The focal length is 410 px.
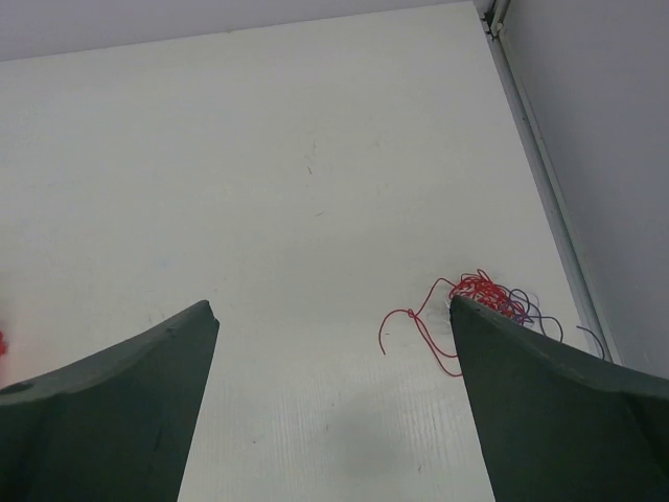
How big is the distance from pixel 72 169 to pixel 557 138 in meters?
0.679

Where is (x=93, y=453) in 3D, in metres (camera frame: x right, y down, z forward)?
(-0.044, 0.036, 0.074)

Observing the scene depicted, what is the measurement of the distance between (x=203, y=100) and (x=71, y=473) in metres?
0.624

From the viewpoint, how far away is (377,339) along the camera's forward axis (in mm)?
465

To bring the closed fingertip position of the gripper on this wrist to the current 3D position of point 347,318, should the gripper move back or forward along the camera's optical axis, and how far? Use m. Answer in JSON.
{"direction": "forward", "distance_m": 0.326}

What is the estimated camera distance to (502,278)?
1.582ft

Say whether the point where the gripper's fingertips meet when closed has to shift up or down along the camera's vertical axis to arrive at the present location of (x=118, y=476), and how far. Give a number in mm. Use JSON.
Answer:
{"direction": "down", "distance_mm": 27}

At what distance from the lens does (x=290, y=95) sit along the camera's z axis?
1.978 ft

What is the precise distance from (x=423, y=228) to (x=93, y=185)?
457 mm

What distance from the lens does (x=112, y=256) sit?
1.713 ft

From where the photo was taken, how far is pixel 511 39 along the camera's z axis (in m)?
0.643

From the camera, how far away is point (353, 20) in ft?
2.140

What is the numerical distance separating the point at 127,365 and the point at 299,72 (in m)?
0.612

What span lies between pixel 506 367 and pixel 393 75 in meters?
0.589

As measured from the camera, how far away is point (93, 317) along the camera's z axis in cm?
49.4

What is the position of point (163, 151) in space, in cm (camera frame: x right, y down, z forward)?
(-24.6, -15.1, 57.9)

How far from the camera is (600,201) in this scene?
1.575 feet

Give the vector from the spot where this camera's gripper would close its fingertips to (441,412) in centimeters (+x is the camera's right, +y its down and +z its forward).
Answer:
(11.4, 14.9, 28.3)

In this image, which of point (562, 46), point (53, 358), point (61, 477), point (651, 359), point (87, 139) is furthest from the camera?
point (87, 139)

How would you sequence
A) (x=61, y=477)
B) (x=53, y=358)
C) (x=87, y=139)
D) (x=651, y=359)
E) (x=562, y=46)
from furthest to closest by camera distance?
(x=87, y=139) → (x=562, y=46) → (x=53, y=358) → (x=651, y=359) → (x=61, y=477)

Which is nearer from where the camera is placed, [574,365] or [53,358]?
[574,365]

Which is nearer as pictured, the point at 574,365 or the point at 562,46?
the point at 574,365

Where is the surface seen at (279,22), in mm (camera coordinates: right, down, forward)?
(-91, -382, 660)

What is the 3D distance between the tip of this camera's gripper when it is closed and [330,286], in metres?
0.342

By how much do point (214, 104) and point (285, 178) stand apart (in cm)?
17.5

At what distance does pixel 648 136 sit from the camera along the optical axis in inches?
15.80

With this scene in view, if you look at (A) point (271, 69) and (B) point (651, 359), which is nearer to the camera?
(B) point (651, 359)
